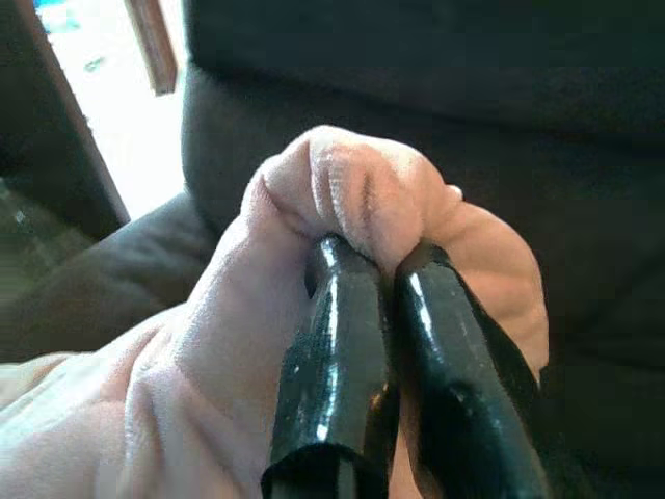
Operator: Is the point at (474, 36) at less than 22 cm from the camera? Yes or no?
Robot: no
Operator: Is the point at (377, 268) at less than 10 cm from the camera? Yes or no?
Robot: yes
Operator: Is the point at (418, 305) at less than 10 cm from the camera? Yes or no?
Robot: yes
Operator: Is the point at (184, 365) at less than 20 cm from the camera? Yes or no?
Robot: yes
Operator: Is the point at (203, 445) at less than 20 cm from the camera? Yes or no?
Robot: yes
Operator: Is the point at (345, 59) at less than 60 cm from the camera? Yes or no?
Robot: yes
